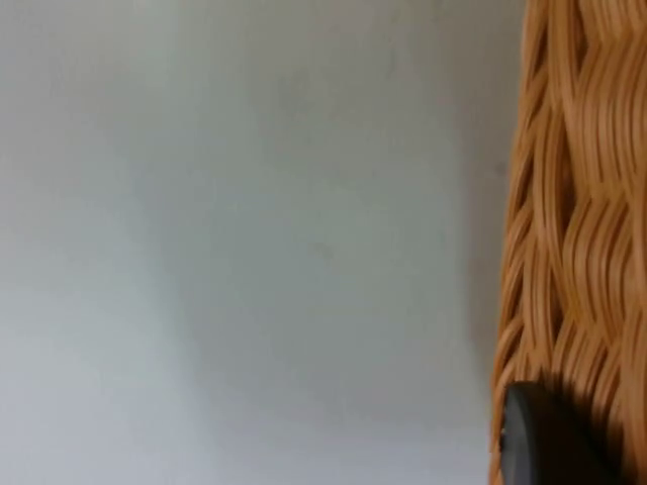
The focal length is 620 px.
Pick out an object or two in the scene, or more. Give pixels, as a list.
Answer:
- wicker wall (575, 202)

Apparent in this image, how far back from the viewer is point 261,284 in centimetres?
19.3

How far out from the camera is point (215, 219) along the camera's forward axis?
0.615 ft

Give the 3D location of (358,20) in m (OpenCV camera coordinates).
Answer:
(0.009, -0.064, 0.172)

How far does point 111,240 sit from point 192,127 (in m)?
0.041

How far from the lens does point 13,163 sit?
0.567ft

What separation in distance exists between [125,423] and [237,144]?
0.095 m

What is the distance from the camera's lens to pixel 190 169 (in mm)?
183

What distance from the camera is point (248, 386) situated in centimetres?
20.2

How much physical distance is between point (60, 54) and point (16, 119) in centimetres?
2.2

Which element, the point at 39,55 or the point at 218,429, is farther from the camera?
the point at 218,429

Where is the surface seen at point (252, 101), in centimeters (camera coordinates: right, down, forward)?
(-2.2, -4.4, 18.1)

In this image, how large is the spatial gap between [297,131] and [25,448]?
0.420ft

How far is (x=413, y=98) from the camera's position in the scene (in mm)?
179

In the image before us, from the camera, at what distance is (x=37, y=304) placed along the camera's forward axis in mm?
182

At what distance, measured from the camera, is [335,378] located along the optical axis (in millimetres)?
206
